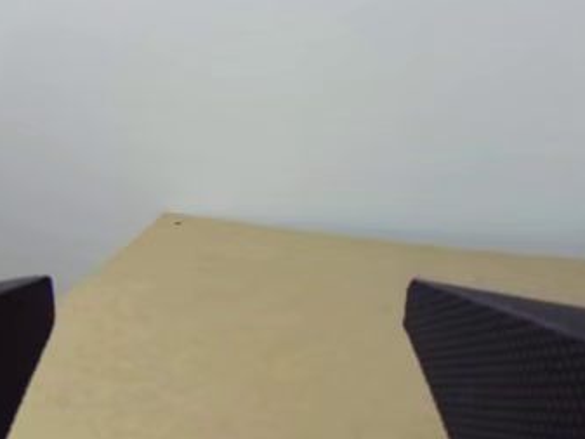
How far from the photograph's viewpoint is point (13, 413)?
0.088 meters

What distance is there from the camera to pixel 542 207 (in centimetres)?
55.9

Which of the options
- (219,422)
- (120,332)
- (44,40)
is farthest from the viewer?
(44,40)

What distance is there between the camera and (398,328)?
1.372 ft

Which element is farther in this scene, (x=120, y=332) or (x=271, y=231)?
(x=271, y=231)

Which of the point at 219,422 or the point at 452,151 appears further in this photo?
the point at 452,151

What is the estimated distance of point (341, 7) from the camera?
1.726ft

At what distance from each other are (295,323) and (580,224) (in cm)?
32.7

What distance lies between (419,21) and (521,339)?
0.494 meters

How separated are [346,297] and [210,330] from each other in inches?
4.49

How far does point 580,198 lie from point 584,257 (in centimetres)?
6.3

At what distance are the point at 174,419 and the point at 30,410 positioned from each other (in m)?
0.079

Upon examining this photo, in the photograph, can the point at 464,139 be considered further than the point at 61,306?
Yes

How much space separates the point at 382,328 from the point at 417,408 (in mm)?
93

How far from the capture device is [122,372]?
0.341 metres

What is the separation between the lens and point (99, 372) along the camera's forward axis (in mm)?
337

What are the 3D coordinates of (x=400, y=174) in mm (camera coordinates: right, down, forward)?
(103, -42, 567)

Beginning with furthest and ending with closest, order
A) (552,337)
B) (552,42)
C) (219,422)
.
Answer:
(552,42) > (219,422) > (552,337)

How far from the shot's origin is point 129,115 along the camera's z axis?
584 mm

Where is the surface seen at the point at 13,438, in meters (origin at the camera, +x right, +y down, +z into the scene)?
(-0.138, 0.117, 0.269)

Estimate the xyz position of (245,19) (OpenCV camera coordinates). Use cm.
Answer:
(-4.2, -18.7, 54.0)

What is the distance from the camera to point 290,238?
1.873ft

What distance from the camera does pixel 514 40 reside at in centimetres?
51.4
